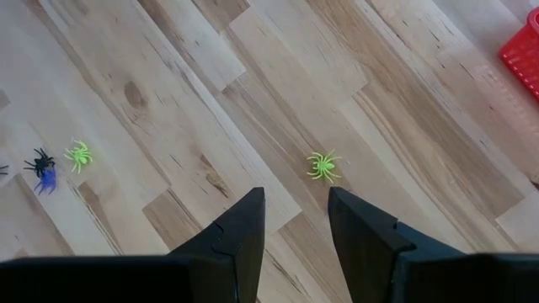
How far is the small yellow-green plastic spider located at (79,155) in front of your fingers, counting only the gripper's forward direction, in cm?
17.5 centimetres
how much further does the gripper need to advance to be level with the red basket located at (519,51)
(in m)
0.151 metres
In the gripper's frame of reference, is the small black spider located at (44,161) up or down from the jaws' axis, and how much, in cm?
down: 5.8 centimetres
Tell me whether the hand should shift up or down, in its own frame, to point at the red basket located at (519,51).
up
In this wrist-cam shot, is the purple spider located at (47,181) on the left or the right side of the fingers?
left
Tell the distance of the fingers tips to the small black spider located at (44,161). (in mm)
322 millimetres
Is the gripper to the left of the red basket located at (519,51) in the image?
yes
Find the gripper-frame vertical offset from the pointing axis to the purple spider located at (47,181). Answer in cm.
down: 7.8 centimetres
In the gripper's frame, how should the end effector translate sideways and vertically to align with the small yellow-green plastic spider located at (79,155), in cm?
left: 21.9 centimetres and down: 5.0 centimetres
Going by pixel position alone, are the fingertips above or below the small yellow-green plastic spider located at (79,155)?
below
